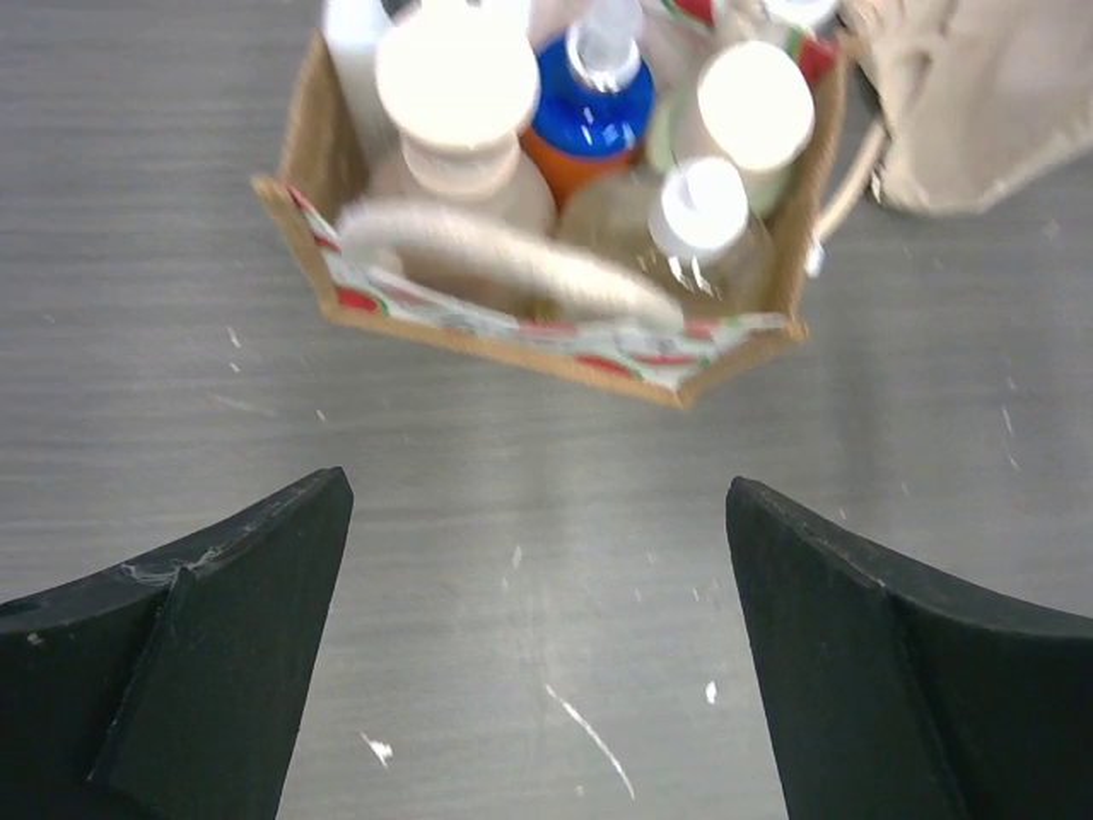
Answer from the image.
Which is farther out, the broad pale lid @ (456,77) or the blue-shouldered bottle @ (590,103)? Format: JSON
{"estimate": "blue-shouldered bottle"}
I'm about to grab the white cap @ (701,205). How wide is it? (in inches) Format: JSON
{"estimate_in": 1.3}
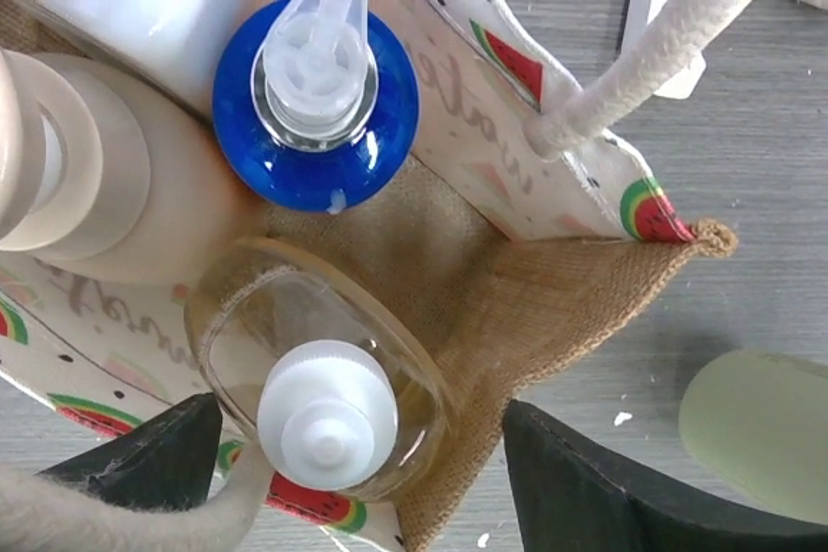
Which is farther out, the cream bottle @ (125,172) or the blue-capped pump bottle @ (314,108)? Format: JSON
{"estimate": "cream bottle"}
